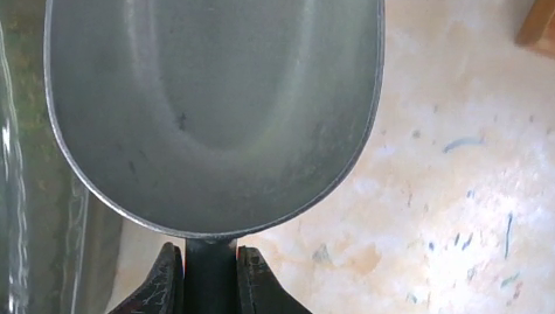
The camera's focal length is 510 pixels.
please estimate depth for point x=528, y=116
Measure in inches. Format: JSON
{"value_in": 10.4}
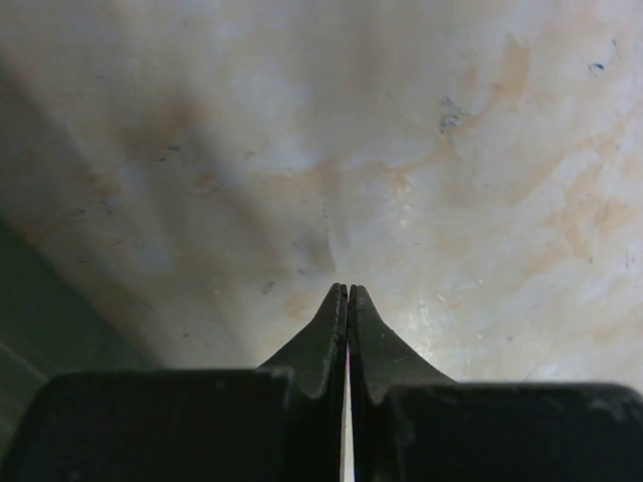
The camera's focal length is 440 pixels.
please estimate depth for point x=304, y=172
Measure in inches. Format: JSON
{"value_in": 5.6}
